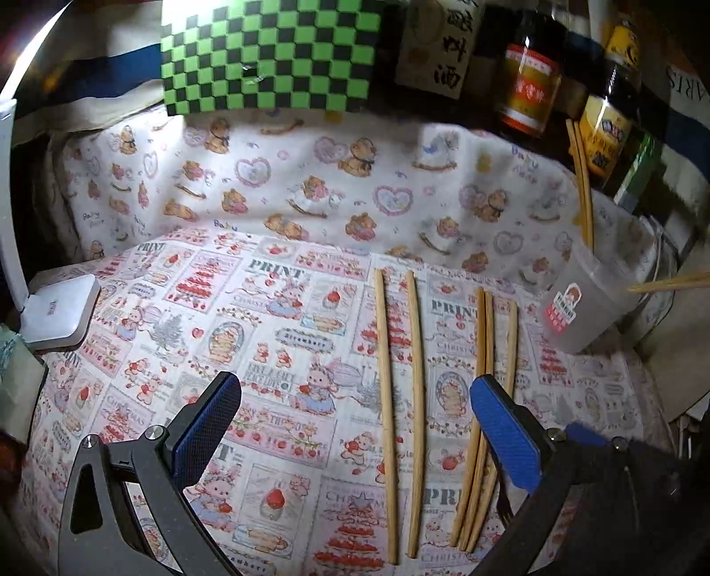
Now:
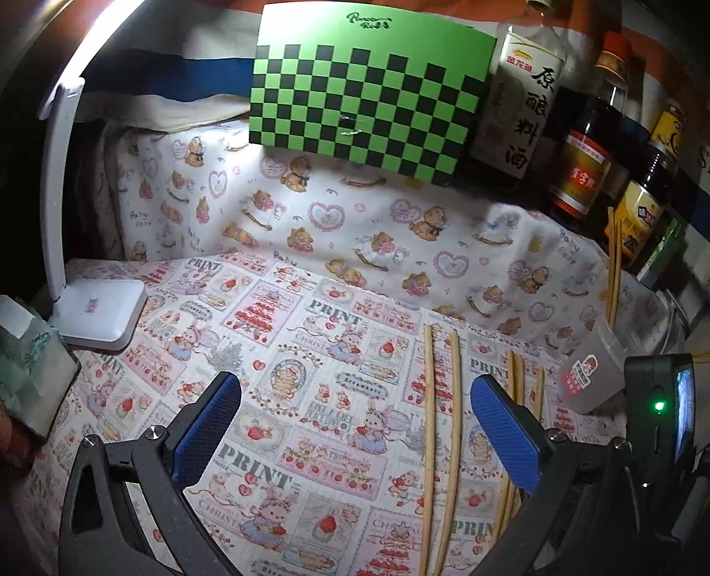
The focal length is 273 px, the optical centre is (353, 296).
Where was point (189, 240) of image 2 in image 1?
[137, 227]
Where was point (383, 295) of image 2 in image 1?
[328, 245]
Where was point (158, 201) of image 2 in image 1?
[106, 197]
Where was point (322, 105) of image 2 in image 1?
[224, 62]
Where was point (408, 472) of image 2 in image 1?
[362, 434]
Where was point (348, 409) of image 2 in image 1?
[289, 367]
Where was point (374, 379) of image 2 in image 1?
[318, 331]
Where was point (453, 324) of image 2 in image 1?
[409, 266]
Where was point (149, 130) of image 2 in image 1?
[86, 131]
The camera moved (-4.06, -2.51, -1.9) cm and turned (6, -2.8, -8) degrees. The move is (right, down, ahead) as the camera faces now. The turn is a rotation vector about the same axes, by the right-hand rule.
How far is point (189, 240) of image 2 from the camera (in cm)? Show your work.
Match in image 1: (137, 227)
Lens distortion: too large to triangulate
Depth ≈ 30.9 cm
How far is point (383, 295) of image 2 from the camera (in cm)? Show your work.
Match in image 1: (328, 245)
Lens distortion: small
With the camera's turn undone = (328, 245) rotated by (-6, 2.8, 8) degrees = (347, 272)
Parallax in x = 347 - 383 = -36 px
Pixels from centre = 347 - 353 = -6 px
Depth = (focal length · move right - pixels from centre · move ahead) / parallax = (273 · (-4.06) - (-6) · (-1.9)) / (-36) = (-1108.38 - 11.4) / (-36) = -1119.78 / (-36) = 31.1 cm
